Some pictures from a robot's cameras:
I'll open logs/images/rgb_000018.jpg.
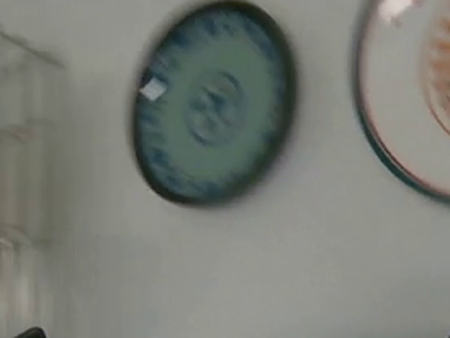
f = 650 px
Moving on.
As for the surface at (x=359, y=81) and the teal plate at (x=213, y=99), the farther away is the teal plate at (x=213, y=99).
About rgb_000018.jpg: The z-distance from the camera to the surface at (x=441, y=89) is 375 mm.
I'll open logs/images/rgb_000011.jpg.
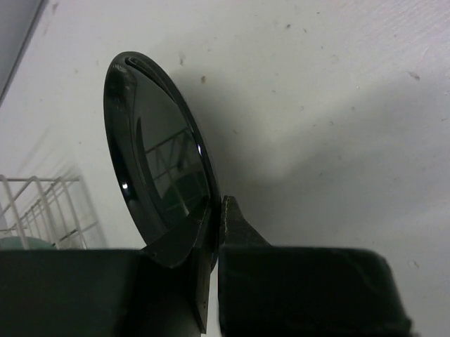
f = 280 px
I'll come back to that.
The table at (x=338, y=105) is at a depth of 146 mm.
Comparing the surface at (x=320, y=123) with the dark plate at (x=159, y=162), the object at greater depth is the dark plate at (x=159, y=162).
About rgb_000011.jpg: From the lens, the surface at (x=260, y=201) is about 182 mm away.
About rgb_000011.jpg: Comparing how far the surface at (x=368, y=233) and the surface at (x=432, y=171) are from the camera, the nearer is the surface at (x=432, y=171).
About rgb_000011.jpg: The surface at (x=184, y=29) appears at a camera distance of 202 mm.
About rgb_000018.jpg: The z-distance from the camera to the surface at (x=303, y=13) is 449 mm.
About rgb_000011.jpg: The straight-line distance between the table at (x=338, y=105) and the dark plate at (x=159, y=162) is 119 mm.
